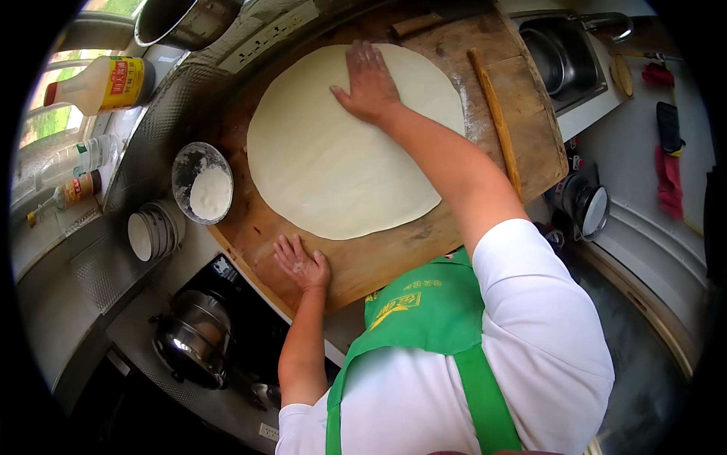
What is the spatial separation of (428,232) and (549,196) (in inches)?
52.11

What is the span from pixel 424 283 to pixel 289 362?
11.70 inches

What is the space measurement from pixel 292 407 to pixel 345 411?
12.1cm

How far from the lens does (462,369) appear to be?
0.169 metres

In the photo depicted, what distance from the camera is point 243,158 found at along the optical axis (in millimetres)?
463

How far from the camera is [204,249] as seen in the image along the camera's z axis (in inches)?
24.78

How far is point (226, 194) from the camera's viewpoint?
1.485 ft

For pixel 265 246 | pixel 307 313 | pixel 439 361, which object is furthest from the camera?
pixel 265 246

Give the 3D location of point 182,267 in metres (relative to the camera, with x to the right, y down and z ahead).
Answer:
(-0.688, 0.156, 0.658)

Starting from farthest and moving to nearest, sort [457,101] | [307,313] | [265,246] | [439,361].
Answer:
[265,246] > [307,313] > [457,101] > [439,361]

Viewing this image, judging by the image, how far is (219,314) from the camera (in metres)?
0.610

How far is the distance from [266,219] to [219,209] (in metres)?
0.123

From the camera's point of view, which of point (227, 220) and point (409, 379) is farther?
point (227, 220)

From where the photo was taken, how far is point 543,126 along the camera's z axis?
1.444 feet

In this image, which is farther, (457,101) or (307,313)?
(307,313)

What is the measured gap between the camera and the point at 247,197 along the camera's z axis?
504 millimetres

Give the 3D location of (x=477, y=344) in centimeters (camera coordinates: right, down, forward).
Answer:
(10.6, 11.4, 18.6)

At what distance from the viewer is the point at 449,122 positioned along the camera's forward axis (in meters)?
0.449

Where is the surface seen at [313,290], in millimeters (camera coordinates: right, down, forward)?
(-131, 160, 549)

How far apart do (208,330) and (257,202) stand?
1.467ft

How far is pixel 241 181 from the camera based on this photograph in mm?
486

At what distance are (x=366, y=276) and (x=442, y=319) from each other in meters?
0.364
